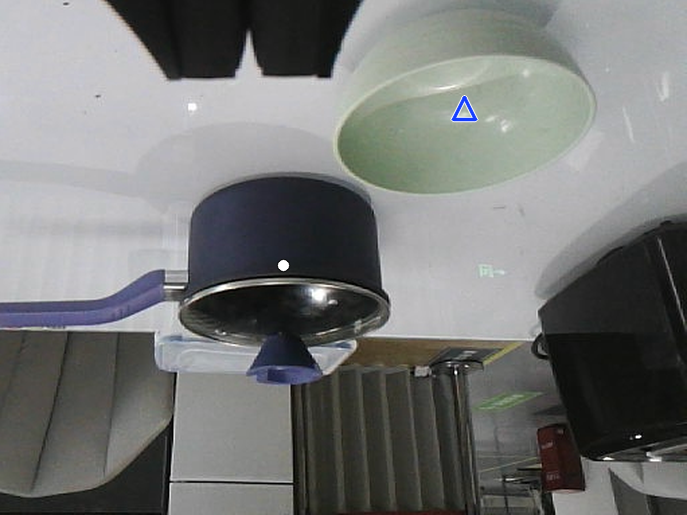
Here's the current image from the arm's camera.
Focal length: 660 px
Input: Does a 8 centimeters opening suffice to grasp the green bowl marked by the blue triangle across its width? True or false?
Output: false
